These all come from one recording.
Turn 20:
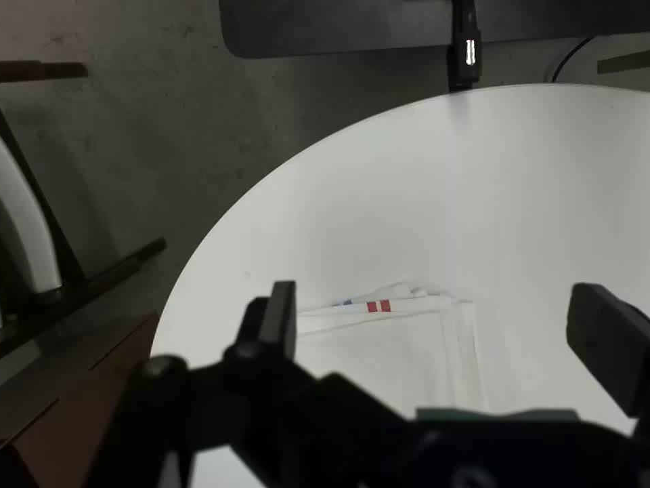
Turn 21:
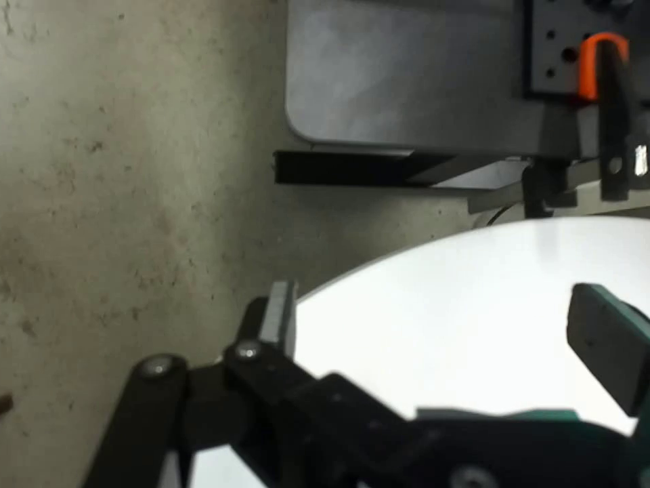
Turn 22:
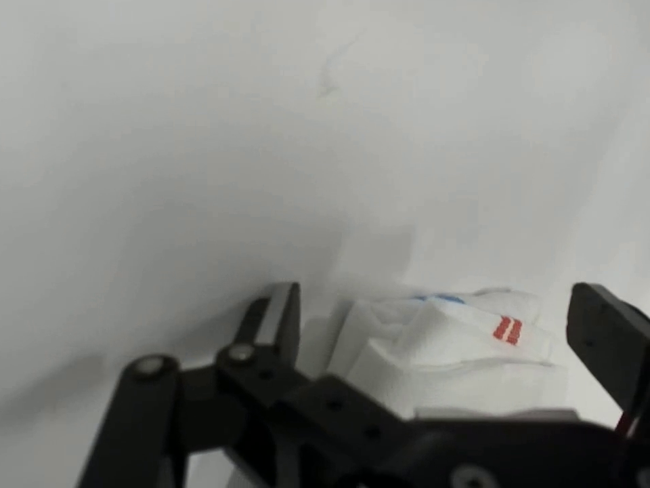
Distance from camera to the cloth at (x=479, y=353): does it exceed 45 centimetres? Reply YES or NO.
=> NO
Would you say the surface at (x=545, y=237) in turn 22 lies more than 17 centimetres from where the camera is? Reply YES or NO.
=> YES
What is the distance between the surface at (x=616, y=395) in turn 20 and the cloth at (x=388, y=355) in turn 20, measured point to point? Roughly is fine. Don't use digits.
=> forty-three centimetres
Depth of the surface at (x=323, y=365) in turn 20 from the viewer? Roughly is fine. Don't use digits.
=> fifty-eight centimetres
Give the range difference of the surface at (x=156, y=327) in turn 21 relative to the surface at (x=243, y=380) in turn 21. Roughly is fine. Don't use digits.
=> ninety-seven centimetres
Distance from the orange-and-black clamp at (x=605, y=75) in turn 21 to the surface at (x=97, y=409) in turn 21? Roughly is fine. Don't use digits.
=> one hundred ten centimetres
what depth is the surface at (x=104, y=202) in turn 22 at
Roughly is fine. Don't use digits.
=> eleven centimetres
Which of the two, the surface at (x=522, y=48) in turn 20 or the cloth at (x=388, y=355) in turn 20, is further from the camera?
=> the surface at (x=522, y=48) in turn 20
